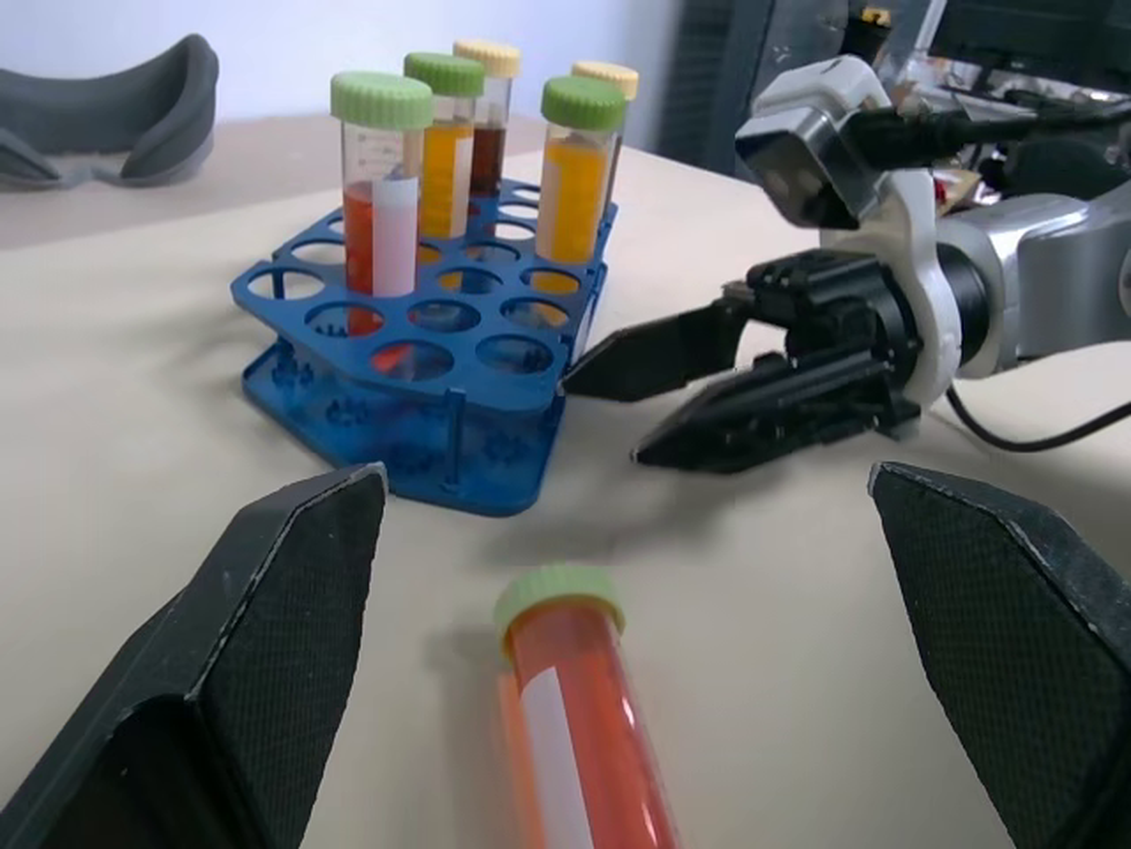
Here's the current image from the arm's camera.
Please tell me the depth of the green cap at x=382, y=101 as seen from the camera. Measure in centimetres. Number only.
23.2
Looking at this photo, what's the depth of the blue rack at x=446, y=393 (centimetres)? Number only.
22.9
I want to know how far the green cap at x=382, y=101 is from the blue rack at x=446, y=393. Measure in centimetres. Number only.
10.1
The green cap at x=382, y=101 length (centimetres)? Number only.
3.4
